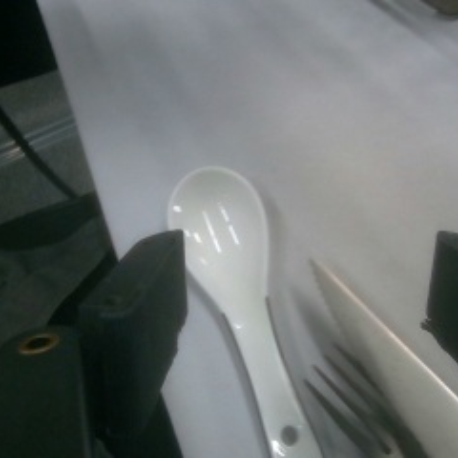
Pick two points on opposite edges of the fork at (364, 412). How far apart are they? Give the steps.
True size ~ 1.9 cm
Edges: (342, 430), (384, 398)
Apparent size = sqrt((384 - 342)**2 + (430 - 398)**2) = 53 px
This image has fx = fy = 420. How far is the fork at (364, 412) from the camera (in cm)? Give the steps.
Depth = focal length * true size / apparent size = 420 * 1.9 / 53 = 15.1 cm
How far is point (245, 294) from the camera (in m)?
0.177
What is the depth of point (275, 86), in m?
0.255
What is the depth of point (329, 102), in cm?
24.2
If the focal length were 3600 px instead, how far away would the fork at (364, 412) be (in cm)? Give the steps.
Depth = focal length * true size / apparent size = 3600 * 1.9 / 53 = 129.1 cm
